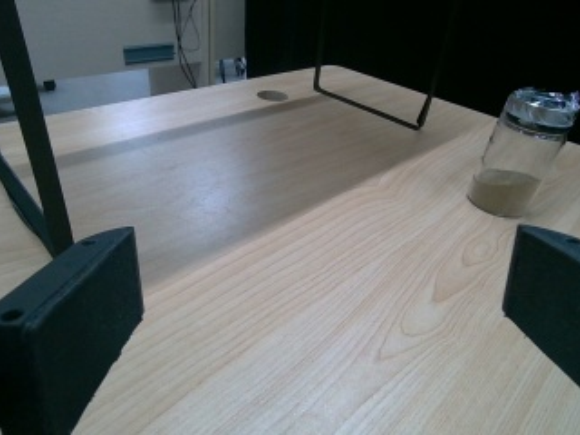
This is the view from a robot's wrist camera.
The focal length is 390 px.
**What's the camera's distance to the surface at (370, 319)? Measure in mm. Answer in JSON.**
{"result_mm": 308}

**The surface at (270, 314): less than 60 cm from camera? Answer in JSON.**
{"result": true}

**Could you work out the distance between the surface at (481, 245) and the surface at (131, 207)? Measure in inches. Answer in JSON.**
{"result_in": 14.2}

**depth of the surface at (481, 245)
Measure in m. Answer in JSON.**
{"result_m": 0.405}

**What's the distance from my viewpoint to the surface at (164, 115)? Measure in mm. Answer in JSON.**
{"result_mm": 618}

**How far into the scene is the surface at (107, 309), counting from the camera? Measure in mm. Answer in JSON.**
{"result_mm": 77}

